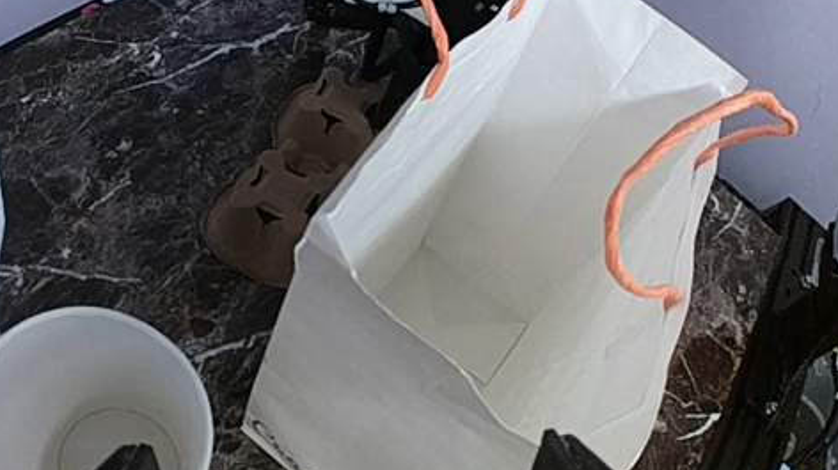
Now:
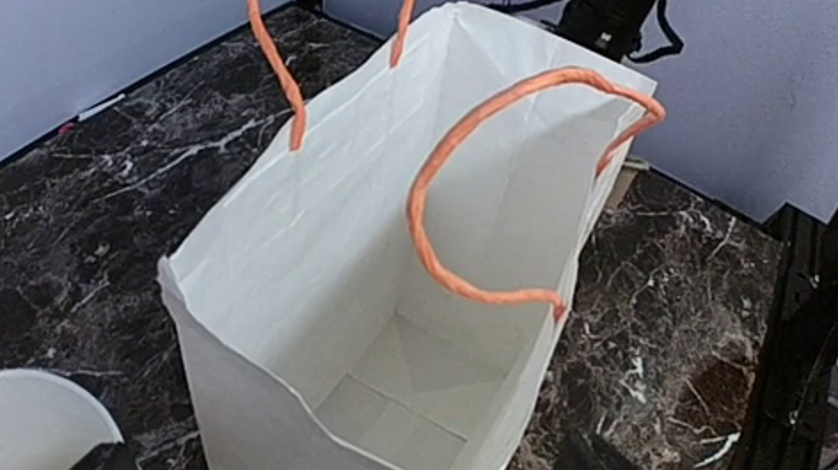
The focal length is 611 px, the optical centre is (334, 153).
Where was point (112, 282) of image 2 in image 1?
[134, 182]
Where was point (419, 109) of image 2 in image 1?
[510, 62]
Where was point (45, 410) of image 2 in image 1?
[105, 348]
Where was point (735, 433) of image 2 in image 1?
[717, 413]
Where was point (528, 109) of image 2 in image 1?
[618, 79]
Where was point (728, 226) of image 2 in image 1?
[735, 209]
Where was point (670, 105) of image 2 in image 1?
hidden
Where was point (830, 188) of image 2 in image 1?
[832, 194]
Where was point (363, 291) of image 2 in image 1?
[410, 229]
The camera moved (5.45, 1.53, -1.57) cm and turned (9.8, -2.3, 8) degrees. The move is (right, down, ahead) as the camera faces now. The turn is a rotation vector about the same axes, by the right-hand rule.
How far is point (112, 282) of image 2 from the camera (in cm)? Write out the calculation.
Same point in image 1: (134, 182)
Lens distortion: too large to triangulate
Depth ≈ 47.6 cm
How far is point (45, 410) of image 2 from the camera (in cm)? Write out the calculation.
Same point in image 1: (105, 348)
Lens distortion: too large to triangulate
Depth ≈ 22.0 cm
